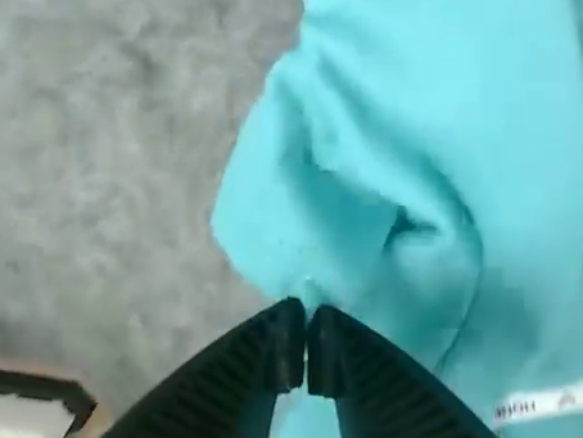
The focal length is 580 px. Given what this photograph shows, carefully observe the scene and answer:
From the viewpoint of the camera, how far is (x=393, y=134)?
12.9 cm

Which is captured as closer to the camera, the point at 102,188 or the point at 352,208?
the point at 352,208

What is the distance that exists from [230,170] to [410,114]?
49 millimetres

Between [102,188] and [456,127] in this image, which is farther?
[102,188]

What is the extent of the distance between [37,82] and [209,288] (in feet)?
0.236

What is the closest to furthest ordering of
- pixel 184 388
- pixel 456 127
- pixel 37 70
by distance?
pixel 184 388 < pixel 456 127 < pixel 37 70

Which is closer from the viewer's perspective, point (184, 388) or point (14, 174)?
point (184, 388)

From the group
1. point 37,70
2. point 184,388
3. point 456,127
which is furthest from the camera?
point 37,70

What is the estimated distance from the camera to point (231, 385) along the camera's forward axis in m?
0.103

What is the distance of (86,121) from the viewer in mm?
158

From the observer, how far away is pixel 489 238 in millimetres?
134

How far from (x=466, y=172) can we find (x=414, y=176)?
1.2cm

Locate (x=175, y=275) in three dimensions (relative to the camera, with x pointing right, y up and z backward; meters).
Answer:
(-0.035, -0.017, -0.179)

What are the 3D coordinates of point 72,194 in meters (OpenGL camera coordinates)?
(-0.061, 0.007, -0.170)

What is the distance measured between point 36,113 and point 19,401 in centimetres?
10.9

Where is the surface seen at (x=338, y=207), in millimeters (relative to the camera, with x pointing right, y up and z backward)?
(11, 3, -138)

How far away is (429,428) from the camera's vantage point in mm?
91

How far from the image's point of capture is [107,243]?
17.7 centimetres

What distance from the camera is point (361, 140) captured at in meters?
0.131

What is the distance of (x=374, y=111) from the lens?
12.9 cm

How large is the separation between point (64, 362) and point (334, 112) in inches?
5.36

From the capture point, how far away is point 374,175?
0.439 feet

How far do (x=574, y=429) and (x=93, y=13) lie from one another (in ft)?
0.563
